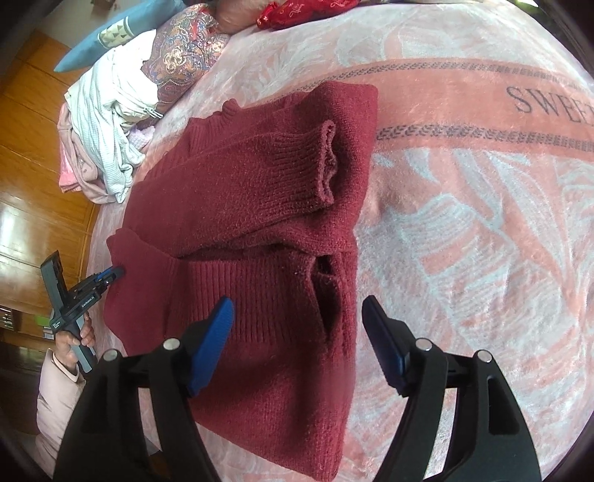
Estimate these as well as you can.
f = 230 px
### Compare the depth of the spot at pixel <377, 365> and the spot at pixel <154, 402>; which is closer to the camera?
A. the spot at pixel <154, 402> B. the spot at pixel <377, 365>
A

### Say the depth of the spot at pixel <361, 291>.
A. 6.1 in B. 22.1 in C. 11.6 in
A

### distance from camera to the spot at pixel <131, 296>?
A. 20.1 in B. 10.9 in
B

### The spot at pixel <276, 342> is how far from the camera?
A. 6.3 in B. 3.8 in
A

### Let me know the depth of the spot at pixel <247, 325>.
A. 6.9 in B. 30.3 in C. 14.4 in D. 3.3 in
A

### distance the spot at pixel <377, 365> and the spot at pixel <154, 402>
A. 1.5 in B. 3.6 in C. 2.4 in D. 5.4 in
D

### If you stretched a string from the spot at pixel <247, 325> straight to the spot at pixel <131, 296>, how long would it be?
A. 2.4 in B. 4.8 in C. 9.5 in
C

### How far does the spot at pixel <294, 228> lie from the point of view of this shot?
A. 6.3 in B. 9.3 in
A

